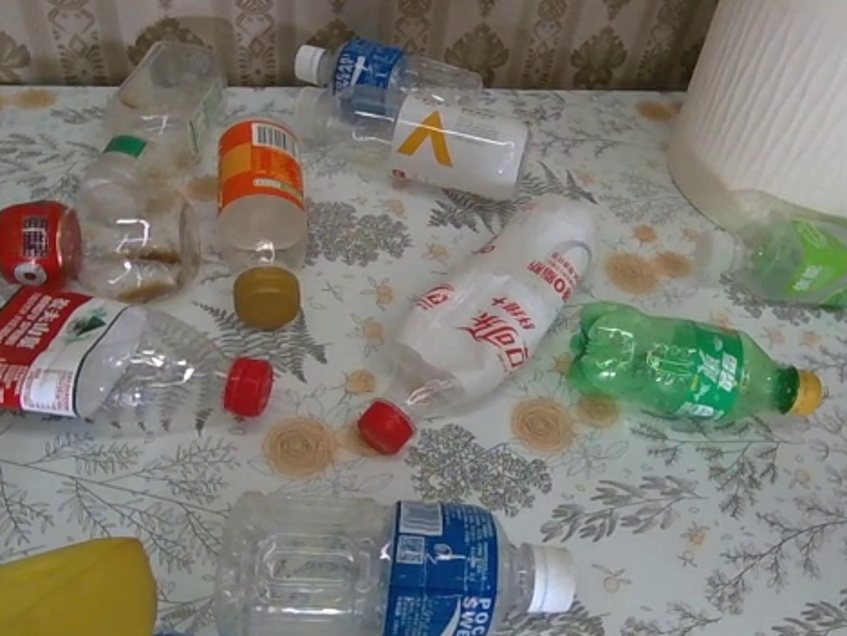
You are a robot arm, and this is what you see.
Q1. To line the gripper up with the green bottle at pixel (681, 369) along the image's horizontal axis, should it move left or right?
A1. right

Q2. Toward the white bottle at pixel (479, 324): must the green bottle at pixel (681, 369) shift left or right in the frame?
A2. left

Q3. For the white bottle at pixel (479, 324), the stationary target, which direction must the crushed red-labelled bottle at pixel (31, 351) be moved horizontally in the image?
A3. right

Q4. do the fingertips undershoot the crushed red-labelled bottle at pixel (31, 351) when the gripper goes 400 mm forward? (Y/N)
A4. N.

